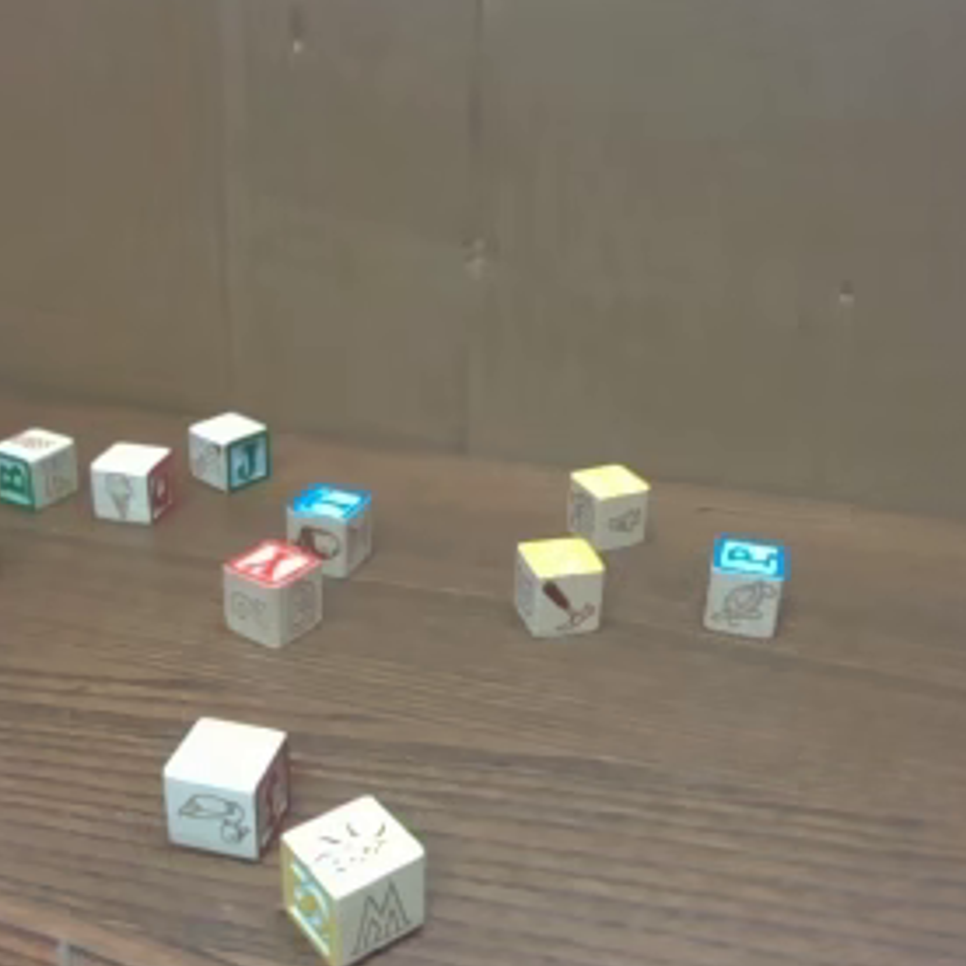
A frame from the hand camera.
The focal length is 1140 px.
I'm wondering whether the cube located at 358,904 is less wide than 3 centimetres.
no

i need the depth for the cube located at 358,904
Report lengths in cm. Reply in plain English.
Estimated at 31.1 centimetres.

